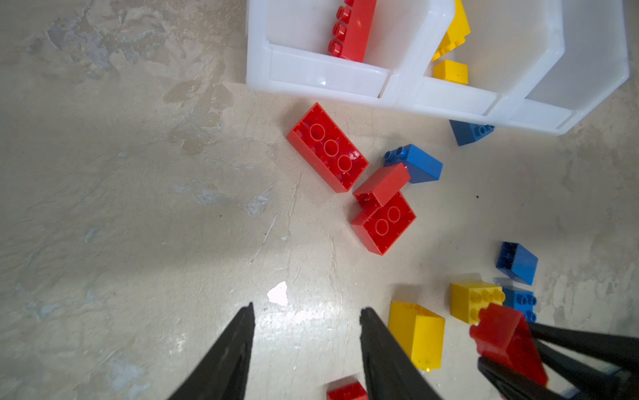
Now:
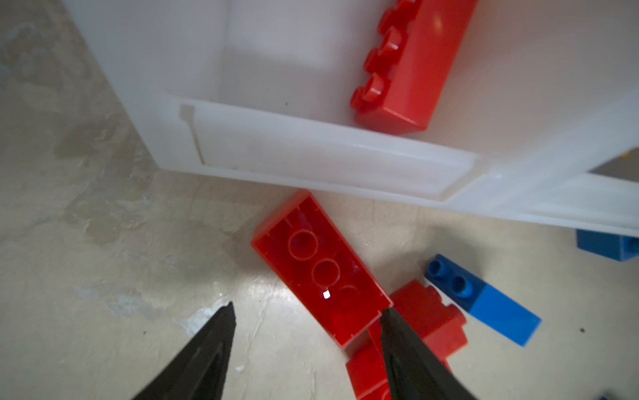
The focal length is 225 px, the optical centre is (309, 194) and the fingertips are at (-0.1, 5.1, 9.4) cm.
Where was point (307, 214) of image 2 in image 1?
[317, 115]
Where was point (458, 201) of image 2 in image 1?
[386, 96]
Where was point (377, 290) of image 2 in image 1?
[360, 155]
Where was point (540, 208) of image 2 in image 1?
[422, 99]
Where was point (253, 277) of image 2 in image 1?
[286, 172]
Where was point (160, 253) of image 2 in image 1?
[228, 159]
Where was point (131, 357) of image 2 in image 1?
[212, 235]
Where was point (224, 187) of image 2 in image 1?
[264, 116]
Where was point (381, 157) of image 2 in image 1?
[349, 71]
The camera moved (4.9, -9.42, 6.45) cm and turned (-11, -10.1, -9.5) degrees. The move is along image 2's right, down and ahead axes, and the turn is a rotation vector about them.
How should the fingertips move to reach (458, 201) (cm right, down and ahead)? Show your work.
Match in image 1: (386, 96)
Lens distortion: small, but non-square pixels can throw off triangulation
Depth by eye ≈ 8.8 cm
Right of the camera = (x - centre x) · depth / focal length = (458 - 309) · 8.8 / 225 = 5.8 cm
Down from the camera = (y - centre y) · depth / focal length = (201 - 194) · 8.8 / 225 = 0.3 cm
From the fingertips = (right, down, depth) - fingertips = (5.8, 0.3, 8.8) - (-0.1, 5.1, 9.4) = (5.9, -4.8, -0.6) cm
Between the fingers? no
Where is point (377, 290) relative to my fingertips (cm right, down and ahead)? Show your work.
Match in image 1: (360, 155)
Lens distortion: small
With the camera's turn undone = (360, 155) rotated by (11, 10.1, 9.5) degrees = (418, 118)
Disparity in y = 118 - 290 = -172 px
Pixels from centre = 118 - 194 = -76 px
Depth = (focal length · move down - pixels from centre · move ahead) / disparity = (225 · (-9.42) - (-76) · 6.45) / (-172) = (-2119.5 - (-490.2)) / (-172) = -1629.3 / (-172) = 9.5 cm
Right of the camera ≈ 2.9 cm
Down from the camera ≈ 3.8 cm
From the fingertips = (right, down, depth) - fingertips = (2.9, 3.8, 9.5) - (-0.1, 5.1, 9.4) = (3.0, -1.3, 0.1) cm
Between the fingers? maybe
